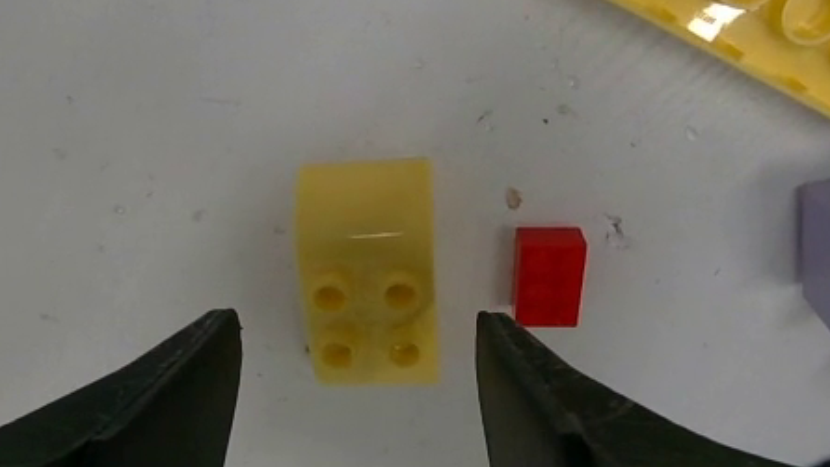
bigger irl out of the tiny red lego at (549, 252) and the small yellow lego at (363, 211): the small yellow lego
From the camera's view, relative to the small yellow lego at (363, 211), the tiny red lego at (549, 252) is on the right.
